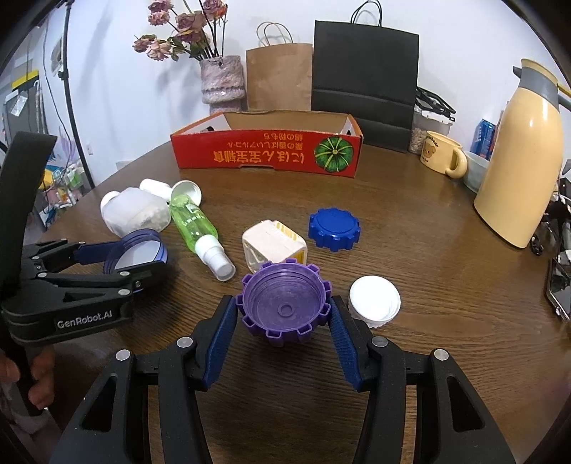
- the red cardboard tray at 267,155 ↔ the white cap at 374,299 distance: 27 cm
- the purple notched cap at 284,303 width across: 5 cm
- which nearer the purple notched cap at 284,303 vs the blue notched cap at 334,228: the purple notched cap
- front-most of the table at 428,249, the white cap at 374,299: the white cap
